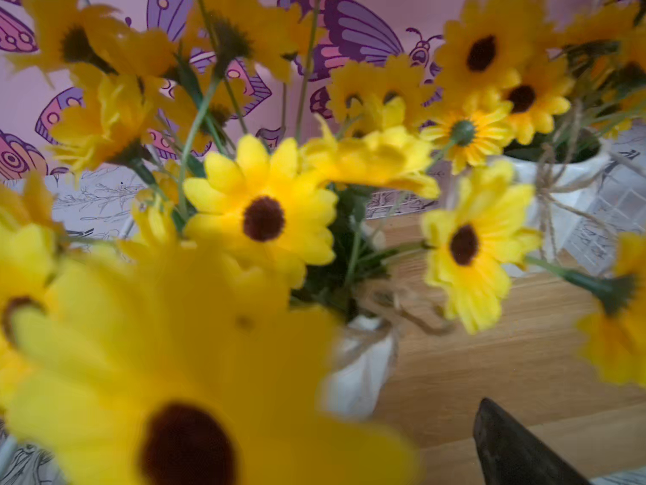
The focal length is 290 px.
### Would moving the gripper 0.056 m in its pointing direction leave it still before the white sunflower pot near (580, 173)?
Yes.

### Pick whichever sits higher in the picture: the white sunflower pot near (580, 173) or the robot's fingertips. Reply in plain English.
The white sunflower pot near (580, 173) is higher in the picture.

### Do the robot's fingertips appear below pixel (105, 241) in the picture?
Yes.

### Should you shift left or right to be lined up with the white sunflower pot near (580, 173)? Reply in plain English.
Relative to my fingers, the white sunflower pot near (580, 173) is on my right.

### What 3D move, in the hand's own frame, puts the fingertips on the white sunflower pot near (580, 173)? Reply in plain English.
Using the gripper's own axes, the move from the fingertips to the white sunflower pot near (580, 173) is 0.135 m right, 0.053 m up and 0.095 m forward.

